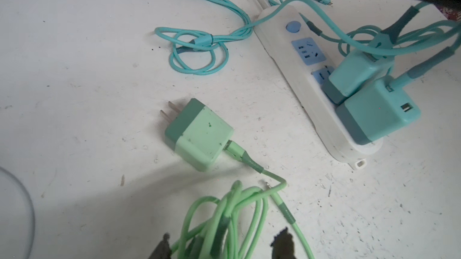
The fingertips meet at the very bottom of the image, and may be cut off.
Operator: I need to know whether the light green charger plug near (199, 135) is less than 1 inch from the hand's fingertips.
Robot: No
